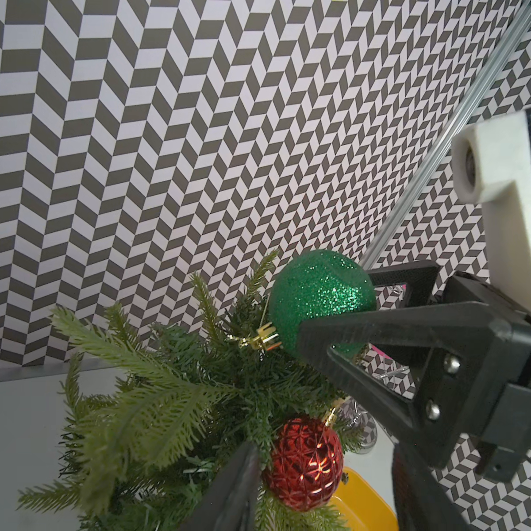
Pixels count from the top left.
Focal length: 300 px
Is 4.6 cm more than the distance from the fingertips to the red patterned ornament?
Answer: nope
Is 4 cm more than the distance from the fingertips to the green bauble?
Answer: nope
